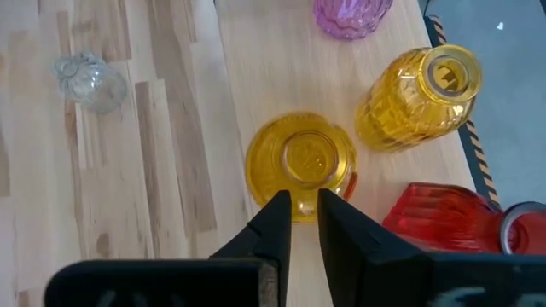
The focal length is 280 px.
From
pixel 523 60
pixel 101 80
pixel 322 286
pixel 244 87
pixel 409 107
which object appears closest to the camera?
pixel 409 107

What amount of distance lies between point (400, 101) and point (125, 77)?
0.390 meters

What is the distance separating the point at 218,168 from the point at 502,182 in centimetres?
137.4

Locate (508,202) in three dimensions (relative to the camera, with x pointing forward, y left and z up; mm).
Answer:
(1210, -1012, -212)

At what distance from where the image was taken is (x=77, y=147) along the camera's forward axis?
0.388 metres

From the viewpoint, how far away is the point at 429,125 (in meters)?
0.177

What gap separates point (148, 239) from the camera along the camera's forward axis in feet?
1.213

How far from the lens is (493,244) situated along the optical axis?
13.9cm

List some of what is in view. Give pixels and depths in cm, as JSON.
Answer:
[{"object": "red vase", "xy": [448, 219], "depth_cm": 17.5}]

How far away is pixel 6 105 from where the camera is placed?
39.5 cm

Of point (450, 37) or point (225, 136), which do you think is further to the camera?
point (450, 37)

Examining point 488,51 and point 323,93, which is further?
point 488,51

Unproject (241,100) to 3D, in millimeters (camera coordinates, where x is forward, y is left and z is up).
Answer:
(252, 34, 49)

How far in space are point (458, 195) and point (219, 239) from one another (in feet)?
0.948

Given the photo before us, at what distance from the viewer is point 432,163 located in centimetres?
24.5

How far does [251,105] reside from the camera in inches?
9.90

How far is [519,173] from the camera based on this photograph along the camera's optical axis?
1.232m

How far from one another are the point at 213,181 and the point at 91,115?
20.3 cm
